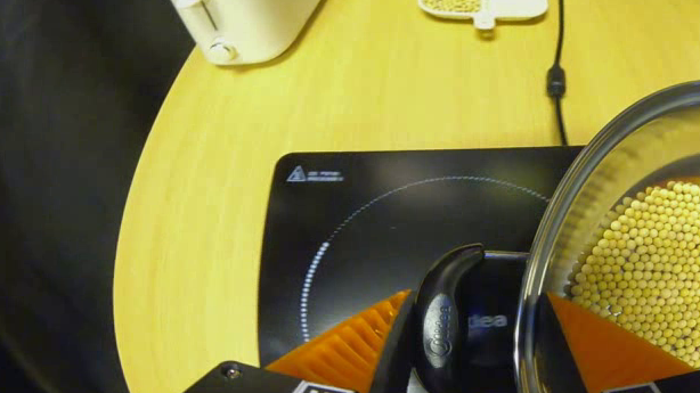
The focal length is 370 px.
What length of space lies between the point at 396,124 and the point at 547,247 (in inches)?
8.77

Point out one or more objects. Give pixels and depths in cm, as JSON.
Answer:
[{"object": "black induction cooktop", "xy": [366, 222], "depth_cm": 24.1}, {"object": "round wooden table", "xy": [389, 74], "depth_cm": 34.5}, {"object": "black side handle", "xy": [445, 325], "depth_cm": 12.5}]

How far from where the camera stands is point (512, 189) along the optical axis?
0.220m

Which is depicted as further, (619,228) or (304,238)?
(304,238)

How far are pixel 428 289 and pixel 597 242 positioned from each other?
4.01 inches

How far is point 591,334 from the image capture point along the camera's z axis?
0.092 metres

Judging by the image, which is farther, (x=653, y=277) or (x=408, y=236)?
(x=408, y=236)

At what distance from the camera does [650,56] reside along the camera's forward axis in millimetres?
270

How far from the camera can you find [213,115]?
386 mm

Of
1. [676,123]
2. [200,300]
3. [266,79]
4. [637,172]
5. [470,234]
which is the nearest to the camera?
[676,123]

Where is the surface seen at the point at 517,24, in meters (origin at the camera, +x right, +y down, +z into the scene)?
(0.177, -0.221, 0.334)

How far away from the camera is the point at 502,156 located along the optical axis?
230 millimetres

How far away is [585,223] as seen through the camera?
15.3 cm

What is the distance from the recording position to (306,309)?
23.1cm

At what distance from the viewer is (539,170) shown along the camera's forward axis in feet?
0.715

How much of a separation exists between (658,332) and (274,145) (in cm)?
34.2

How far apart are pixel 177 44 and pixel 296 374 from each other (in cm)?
53.9

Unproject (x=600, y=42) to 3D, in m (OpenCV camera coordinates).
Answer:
(0.265, -0.192, 0.296)
